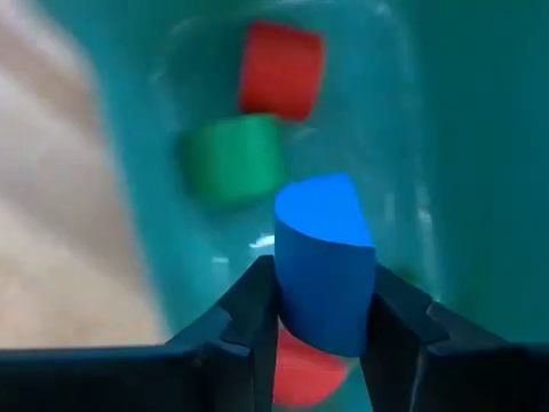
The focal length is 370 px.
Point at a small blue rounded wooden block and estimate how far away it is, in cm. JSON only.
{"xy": [325, 275], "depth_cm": 7.8}
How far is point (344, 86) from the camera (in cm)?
17.6
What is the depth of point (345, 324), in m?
0.081
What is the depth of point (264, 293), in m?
0.080
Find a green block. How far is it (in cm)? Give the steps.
Pixel: (232, 158)
Endpoints: (187, 174), (281, 151)
Span in the image = √((281 - 187)² + (174 - 151)²) = 97 px
Actual span ≈ 4.3 cm
Distance = focal length × actual span / span in the image = 370 × 4.3 / 97 = 16.4 cm
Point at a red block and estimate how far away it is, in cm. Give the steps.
Pixel: (279, 69)
Endpoints: (275, 114), (289, 25)
Span in the image = √((289 - 275)² + (114 - 25)²) = 90 px
Actual span ≈ 3.6 cm
Distance = focal length × actual span / span in the image = 370 × 3.6 / 90 = 14.8 cm
